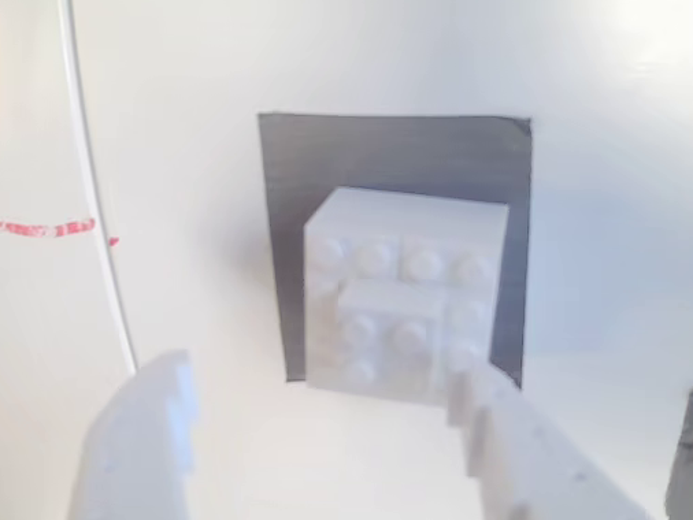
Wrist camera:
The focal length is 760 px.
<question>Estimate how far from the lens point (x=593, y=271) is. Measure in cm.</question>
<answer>Somewhere near 13.3 cm.</answer>
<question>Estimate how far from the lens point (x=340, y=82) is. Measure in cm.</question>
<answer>Somewhere near 13.1 cm.</answer>
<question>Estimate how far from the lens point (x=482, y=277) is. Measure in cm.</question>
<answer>Somewhere near 11.9 cm.</answer>
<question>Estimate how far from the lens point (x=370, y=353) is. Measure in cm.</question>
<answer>Somewhere near 11.9 cm.</answer>
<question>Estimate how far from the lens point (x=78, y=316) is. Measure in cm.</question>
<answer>Somewhere near 17.2 cm.</answer>
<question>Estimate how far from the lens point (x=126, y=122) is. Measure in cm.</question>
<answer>Somewhere near 14.6 cm.</answer>
